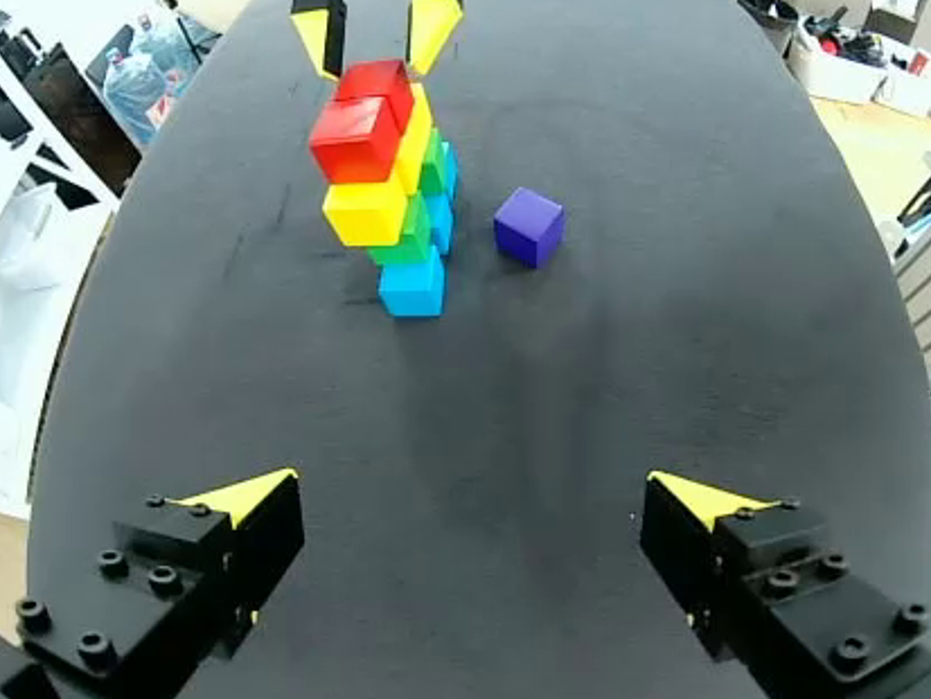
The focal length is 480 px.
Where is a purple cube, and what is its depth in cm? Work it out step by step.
Location: (526, 222)
Opposite edges: (513, 256), (543, 197)
Apparent span = √((543 - 513)² + (256 - 197)²) = 66 px
Real span ≈ 3.9 cm
Distance = focal length · real span / apparent span = 480 · 3.9 / 66 = 28.4 cm
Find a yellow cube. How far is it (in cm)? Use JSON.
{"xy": [366, 210], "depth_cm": 20.9}
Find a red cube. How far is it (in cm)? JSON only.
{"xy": [355, 136], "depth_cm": 19.2}
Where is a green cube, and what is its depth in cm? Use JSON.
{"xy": [411, 249], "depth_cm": 24.7}
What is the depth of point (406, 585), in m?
0.21
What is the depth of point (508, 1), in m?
0.45
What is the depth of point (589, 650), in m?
0.18
